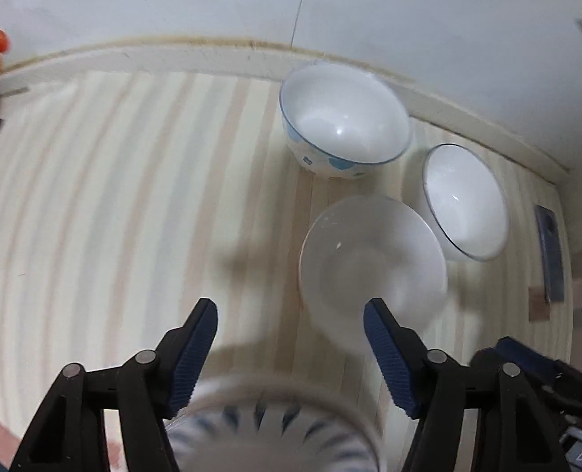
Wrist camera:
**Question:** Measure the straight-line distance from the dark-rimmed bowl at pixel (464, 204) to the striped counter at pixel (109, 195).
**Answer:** 38 cm.

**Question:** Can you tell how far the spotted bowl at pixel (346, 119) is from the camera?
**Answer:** 27 cm.

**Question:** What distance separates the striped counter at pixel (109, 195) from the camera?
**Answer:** 22 cm.

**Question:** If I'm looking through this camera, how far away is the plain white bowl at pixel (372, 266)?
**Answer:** 24 cm.

